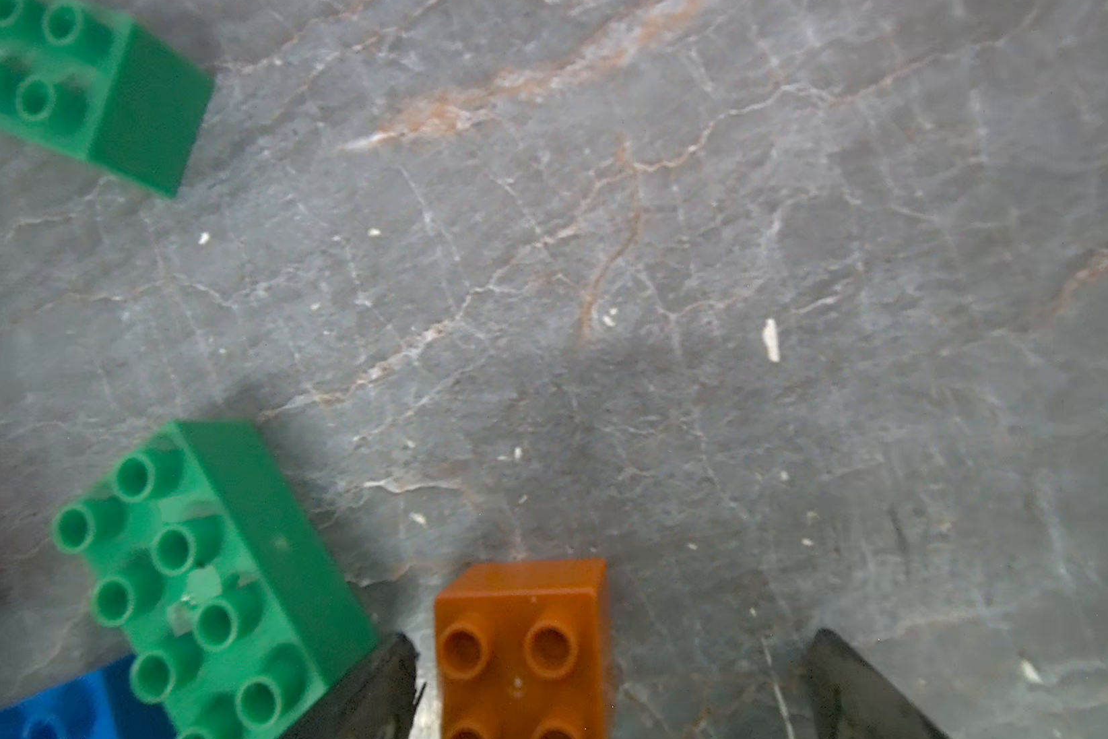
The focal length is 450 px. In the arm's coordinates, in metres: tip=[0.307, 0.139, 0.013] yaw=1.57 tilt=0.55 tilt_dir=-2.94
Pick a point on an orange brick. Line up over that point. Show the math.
Orange brick: at (523, 663)
Spot straight below the gripper: (614, 652)
Error right in the image ~ -0.015 m
Error up in the image ~ 0.004 m
Image right, in the arm's axes = (cos(yaw), sin(yaw)) = (cos(1.57), sin(1.57)) = (0.001, 1.000)
Image up, in the arm's axes = (-sin(yaw), cos(yaw)) = (-1.000, 0.001)
Move = error right * image right + error up * image up = -0.015 * (0.001, 1.000) + 0.004 * (-1.000, 0.001) = (-0.004, -0.015) m
Goal = tip + move = (0.307, 0.139) + (-0.004, -0.015) = (0.303, 0.124) m
Distance to move = sqrt((-0.004)**2 + (-0.015)**2) = 0.016 m
Lined up to begin with (within 0.02 m)? 0.016 < 0.02, so yes
